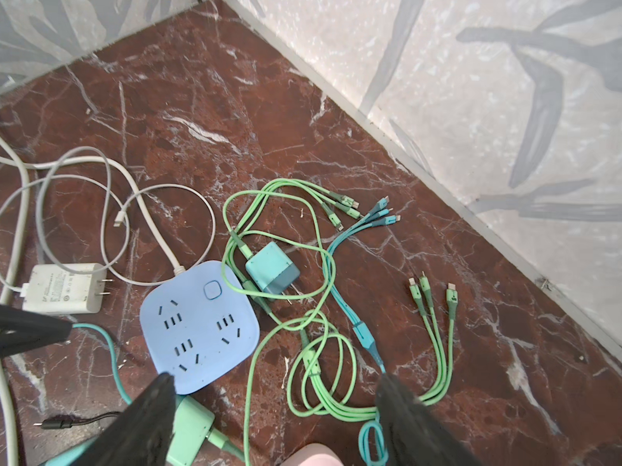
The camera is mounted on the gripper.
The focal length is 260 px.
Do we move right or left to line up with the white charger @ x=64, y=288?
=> left
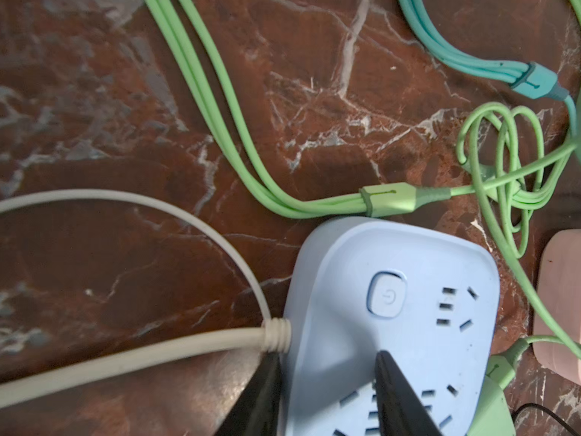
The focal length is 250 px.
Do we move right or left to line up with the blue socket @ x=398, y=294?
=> right
